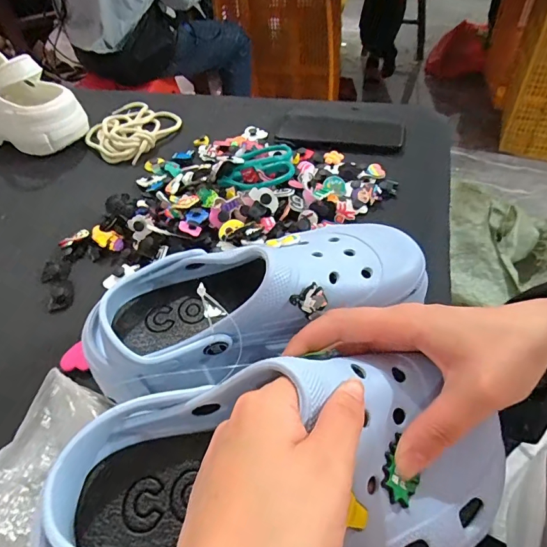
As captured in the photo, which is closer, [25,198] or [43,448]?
[43,448]

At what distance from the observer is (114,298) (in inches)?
11.07

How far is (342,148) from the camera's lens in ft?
1.650

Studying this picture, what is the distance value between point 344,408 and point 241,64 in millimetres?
1672

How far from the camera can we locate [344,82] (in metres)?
1.791

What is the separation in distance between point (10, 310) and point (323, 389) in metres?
0.338

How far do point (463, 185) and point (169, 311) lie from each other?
785 millimetres

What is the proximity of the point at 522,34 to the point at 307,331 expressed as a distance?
2554 mm

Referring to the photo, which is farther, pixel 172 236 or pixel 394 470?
pixel 172 236

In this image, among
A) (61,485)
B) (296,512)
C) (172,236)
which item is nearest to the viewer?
(296,512)

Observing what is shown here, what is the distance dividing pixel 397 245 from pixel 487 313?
0.091 metres

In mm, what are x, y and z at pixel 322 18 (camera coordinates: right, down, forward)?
(208, -1077, 1611)

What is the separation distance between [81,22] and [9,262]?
1072mm

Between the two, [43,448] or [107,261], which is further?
[107,261]

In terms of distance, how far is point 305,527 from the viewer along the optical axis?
0.455 feet

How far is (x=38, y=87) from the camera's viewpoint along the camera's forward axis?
559mm

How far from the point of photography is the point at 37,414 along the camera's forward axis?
316 mm

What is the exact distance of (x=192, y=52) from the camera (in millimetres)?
1393

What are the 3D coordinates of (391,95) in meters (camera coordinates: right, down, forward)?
(0.663, -1.000, 2.164)

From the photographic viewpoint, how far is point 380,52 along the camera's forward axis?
2.358 meters

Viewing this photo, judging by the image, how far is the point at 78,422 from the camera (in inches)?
12.18

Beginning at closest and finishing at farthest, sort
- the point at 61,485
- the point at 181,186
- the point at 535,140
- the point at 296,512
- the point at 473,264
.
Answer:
the point at 296,512, the point at 61,485, the point at 181,186, the point at 473,264, the point at 535,140

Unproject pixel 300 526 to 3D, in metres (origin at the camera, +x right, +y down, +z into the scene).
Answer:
(0.009, 0.081, 0.138)
